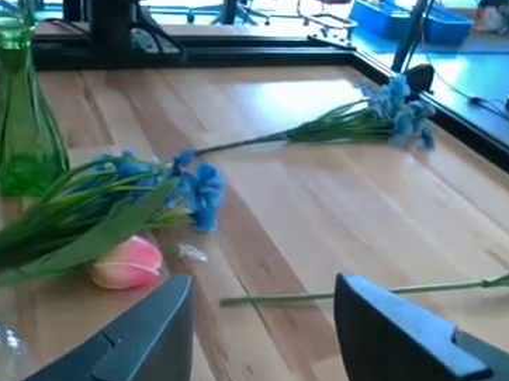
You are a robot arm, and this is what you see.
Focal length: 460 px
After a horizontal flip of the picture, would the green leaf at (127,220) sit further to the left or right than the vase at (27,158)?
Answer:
left
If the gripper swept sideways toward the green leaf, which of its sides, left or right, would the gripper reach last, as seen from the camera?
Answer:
left
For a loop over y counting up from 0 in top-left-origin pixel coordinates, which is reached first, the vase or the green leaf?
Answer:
the vase
